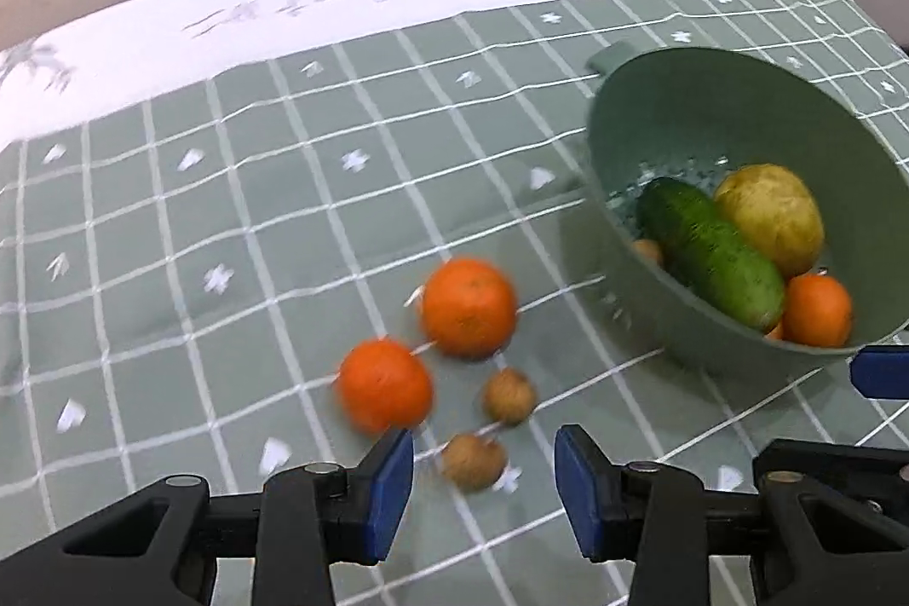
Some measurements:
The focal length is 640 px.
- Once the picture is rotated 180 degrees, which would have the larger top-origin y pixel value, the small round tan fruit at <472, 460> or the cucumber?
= the cucumber
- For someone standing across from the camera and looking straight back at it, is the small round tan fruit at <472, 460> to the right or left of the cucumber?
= right
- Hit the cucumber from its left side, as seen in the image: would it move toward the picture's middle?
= no
